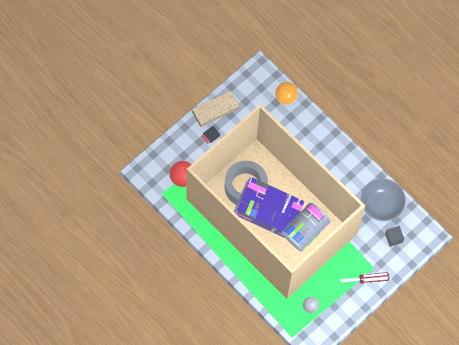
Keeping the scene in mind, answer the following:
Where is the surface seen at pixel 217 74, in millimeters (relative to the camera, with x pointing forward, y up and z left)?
(5933, 301, 36)

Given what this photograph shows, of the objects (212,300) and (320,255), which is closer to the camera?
(320,255)

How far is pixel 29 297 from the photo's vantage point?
18.578 feet

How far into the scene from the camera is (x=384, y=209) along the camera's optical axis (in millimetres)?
5089

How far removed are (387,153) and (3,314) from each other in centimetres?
125.2

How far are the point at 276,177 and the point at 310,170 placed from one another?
15.4cm

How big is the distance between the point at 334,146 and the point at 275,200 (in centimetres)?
27.6

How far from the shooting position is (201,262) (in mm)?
5716

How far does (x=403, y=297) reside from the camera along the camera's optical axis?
224.27 inches

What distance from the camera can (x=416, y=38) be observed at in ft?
19.670

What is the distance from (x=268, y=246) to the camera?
189.49 inches

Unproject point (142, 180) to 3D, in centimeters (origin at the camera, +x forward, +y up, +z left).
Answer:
(510.3, -2.0, 23.1)

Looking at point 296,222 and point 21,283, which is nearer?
point 296,222

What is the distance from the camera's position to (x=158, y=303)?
223.14 inches

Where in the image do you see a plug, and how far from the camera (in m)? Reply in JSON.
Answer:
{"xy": [210, 135], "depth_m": 5.142}

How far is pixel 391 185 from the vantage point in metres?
5.095

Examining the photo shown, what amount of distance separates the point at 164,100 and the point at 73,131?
29.5 centimetres
